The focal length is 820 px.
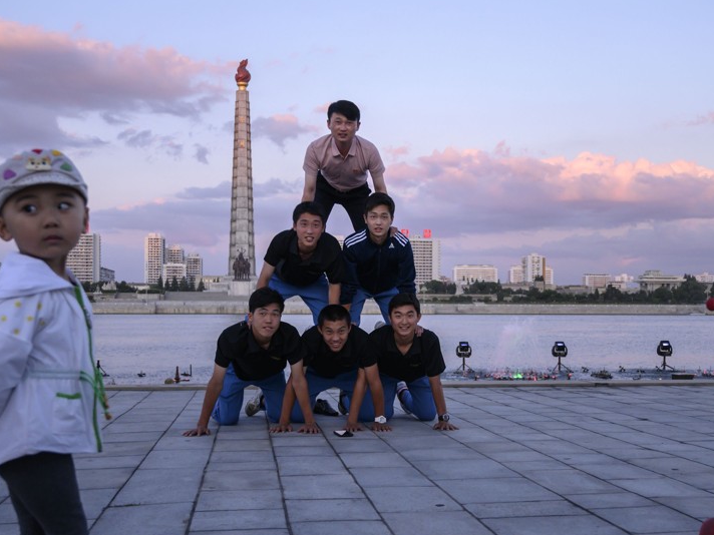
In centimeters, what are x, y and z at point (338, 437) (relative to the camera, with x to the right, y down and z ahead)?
(-17, 156, 752)

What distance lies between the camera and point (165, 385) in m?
12.3

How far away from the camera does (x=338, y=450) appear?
6820 millimetres

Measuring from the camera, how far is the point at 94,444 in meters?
2.67

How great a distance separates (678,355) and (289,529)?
80.4 feet

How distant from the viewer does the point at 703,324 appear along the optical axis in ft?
206

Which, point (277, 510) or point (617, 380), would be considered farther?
point (617, 380)

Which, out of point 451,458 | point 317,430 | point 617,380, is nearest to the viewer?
point 451,458

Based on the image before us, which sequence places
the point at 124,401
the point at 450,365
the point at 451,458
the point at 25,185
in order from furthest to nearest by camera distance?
the point at 450,365, the point at 124,401, the point at 451,458, the point at 25,185

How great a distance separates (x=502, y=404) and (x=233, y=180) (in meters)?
58.1

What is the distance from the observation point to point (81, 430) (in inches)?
103

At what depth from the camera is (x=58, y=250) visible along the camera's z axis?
8.84 ft

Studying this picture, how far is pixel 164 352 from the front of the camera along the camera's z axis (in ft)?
84.2

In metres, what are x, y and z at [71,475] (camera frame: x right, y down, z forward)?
(-0.90, 0.66, 2.64)

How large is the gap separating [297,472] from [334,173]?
3513 millimetres

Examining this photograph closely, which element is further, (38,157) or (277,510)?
(277,510)

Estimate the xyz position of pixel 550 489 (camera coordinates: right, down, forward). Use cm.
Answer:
(124, 143, 523)

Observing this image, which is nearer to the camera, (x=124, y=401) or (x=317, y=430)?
(x=317, y=430)

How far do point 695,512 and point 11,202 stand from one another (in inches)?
155

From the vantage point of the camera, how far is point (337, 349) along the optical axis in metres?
7.80

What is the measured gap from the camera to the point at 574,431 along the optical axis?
25.8 ft

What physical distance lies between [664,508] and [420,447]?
2.59 metres

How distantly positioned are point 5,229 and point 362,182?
604 centimetres
